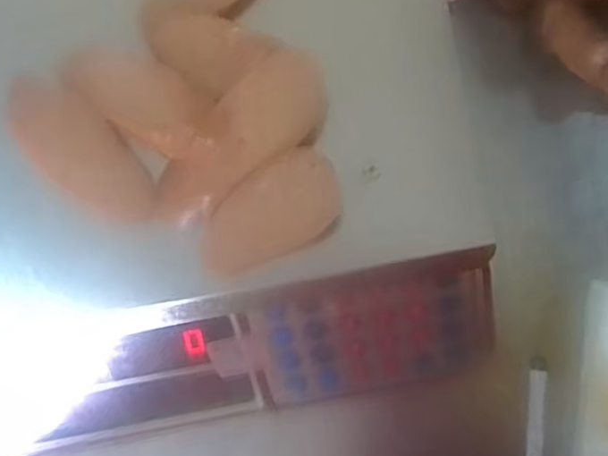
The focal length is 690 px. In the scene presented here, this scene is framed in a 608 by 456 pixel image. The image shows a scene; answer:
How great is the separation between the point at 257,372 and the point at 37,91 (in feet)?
0.604

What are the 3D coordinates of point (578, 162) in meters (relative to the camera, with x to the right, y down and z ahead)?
(0.190, -0.046, 0.461)

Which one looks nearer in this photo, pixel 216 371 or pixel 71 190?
pixel 71 190

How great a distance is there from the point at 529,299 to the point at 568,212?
0.218 ft

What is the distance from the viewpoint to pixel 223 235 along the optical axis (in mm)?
354

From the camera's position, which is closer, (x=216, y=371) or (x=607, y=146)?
(x=216, y=371)

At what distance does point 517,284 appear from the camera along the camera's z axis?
46.0cm

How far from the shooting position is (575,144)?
46.1 cm

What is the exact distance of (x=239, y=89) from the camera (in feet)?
1.120

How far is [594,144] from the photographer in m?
0.460

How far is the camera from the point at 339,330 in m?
0.392

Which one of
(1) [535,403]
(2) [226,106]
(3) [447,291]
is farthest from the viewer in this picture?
(1) [535,403]

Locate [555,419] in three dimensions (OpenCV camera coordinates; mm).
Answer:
(163, 125, 430)

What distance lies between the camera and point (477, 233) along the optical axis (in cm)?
47.5

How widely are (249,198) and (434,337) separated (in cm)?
13.7

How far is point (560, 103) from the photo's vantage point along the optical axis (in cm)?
46.7

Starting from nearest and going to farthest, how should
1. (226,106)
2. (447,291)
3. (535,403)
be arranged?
(226,106) → (447,291) → (535,403)

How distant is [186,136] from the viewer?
34.2 cm

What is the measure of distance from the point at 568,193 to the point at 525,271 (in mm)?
62

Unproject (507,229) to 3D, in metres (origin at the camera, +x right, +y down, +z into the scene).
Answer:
(0.141, 0.001, 0.464)

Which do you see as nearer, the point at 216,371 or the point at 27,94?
the point at 27,94

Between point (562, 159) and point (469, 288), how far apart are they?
0.146m
